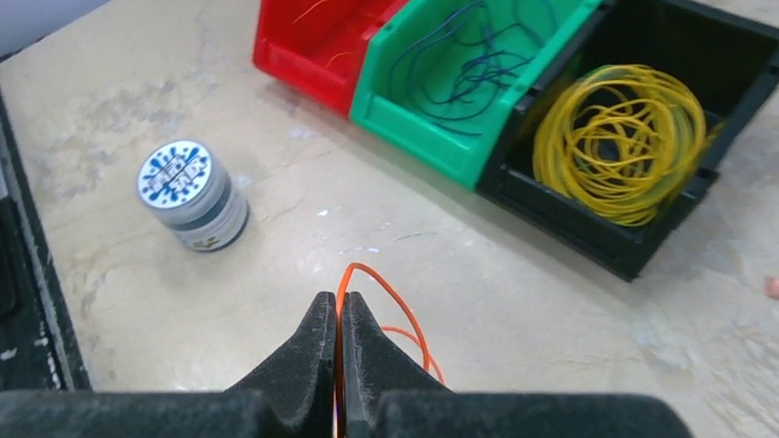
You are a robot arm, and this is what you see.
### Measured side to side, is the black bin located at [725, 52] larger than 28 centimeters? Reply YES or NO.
NO

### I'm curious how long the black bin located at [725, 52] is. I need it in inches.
7.2 inches

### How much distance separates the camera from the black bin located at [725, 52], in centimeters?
34.7 centimeters

